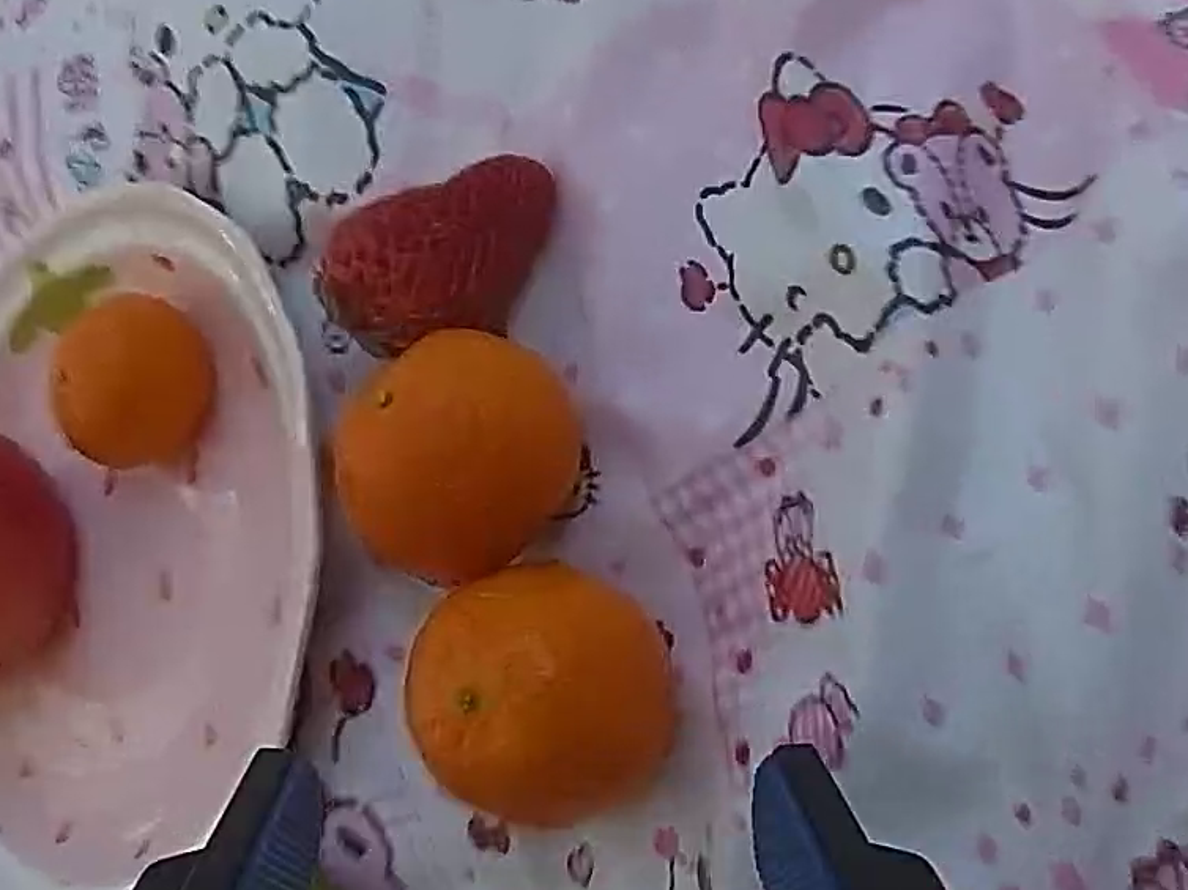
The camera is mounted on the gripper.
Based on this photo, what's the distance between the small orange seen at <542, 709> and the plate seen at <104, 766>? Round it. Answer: 16cm
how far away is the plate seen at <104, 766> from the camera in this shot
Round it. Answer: 24cm
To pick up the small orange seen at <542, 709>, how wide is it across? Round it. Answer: 4cm
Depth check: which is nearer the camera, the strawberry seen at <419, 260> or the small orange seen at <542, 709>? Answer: the small orange
